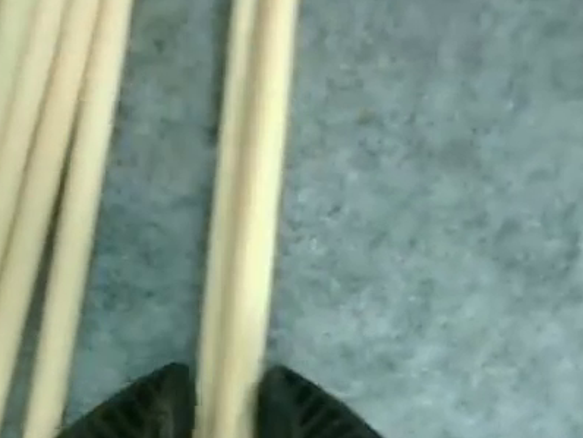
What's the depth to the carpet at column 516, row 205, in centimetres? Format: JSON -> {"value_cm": 12.6}
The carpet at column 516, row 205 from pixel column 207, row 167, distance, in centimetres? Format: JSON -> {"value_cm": 5.7}
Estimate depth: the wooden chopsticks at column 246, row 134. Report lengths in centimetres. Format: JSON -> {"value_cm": 11.5}
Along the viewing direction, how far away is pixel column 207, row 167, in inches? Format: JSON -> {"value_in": 4.6}
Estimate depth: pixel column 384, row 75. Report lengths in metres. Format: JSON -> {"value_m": 0.122}
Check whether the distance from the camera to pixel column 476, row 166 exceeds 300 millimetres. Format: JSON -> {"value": false}
